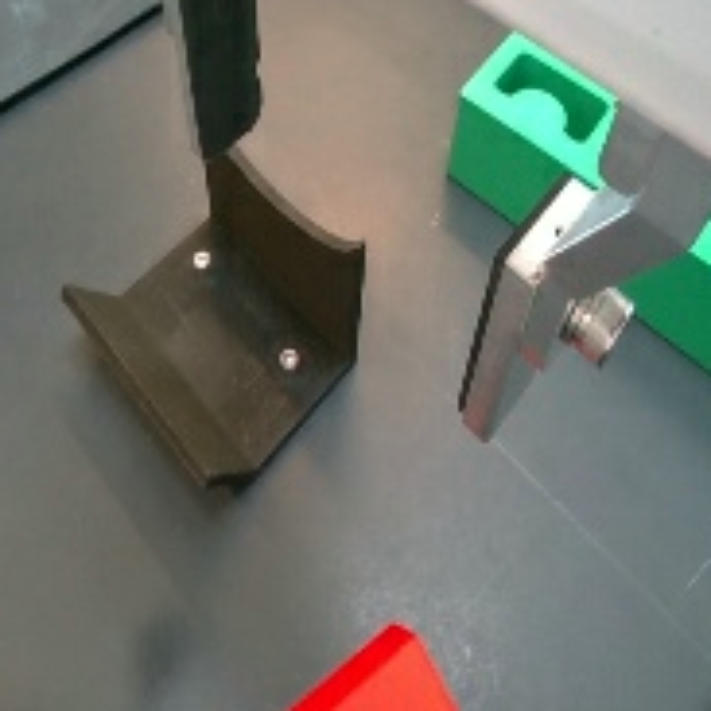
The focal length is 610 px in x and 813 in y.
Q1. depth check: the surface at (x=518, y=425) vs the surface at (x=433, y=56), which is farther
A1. The surface at (x=433, y=56)

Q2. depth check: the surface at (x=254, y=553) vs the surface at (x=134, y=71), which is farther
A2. The surface at (x=134, y=71)

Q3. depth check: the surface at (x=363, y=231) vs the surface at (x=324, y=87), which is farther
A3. The surface at (x=324, y=87)

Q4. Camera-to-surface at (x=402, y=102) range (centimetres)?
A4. 44.4 cm

